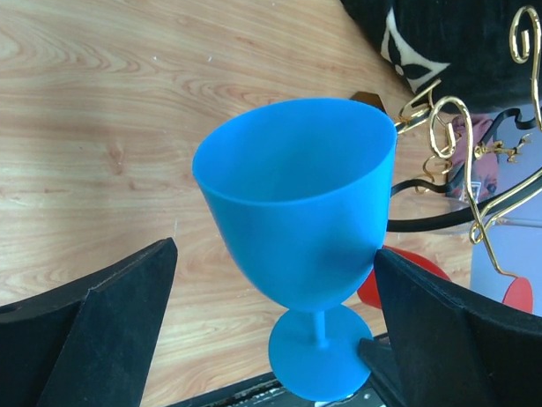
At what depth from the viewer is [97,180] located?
13.61 inches

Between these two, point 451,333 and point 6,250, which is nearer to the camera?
point 451,333

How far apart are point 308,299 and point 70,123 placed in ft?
0.993

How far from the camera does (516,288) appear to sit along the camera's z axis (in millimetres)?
313

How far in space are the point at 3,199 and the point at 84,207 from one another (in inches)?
2.54

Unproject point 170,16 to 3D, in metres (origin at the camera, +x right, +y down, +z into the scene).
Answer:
(-0.110, -0.205, 0.377)

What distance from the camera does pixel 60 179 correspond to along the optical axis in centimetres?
32.7

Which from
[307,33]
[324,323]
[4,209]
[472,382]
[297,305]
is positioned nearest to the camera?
[472,382]

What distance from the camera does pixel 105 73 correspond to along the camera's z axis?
0.343 metres

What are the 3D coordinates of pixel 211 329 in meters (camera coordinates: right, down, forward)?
(-0.074, 0.159, 0.429)

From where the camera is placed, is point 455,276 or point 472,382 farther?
point 455,276

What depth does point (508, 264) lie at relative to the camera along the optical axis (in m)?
0.797

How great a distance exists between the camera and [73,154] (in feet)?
1.090

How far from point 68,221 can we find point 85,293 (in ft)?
0.951

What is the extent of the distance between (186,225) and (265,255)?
0.292 m

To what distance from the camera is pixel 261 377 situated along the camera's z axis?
0.480m

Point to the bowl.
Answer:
(298, 190)

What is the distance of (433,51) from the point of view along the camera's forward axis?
18.59 inches
